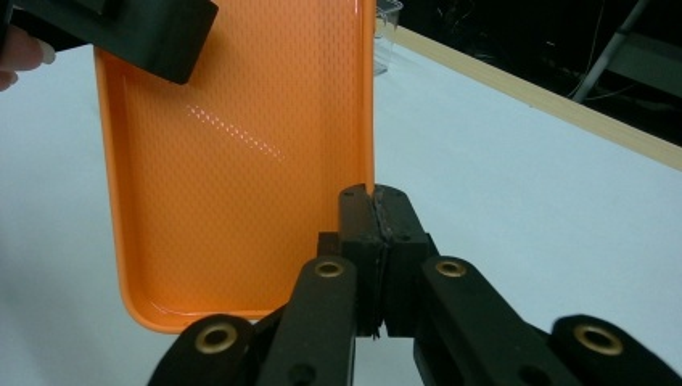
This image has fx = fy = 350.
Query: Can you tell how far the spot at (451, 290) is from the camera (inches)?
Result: About 2.5in
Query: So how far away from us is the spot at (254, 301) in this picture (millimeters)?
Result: About 118mm
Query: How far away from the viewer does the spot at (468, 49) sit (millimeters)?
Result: About 1816mm
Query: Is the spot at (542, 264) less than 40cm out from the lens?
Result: Yep
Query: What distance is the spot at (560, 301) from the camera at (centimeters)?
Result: About 22.4cm
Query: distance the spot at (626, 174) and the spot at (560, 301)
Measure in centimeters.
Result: About 17.1cm
